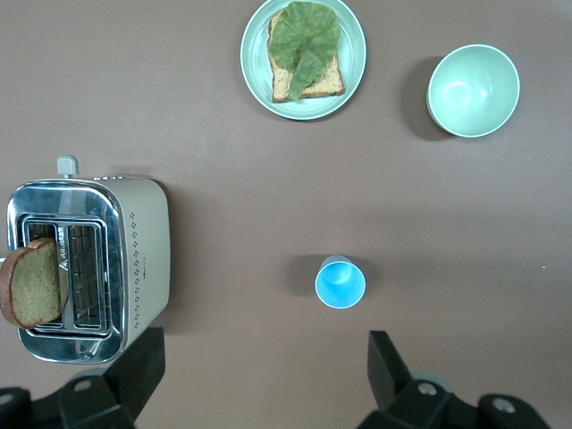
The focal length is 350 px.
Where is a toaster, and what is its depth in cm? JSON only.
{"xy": [105, 222], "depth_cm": 44.4}
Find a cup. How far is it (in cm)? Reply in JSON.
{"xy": [340, 281], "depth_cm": 60.4}
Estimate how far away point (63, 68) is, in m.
0.581
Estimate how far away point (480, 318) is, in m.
0.621
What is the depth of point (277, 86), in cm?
55.5
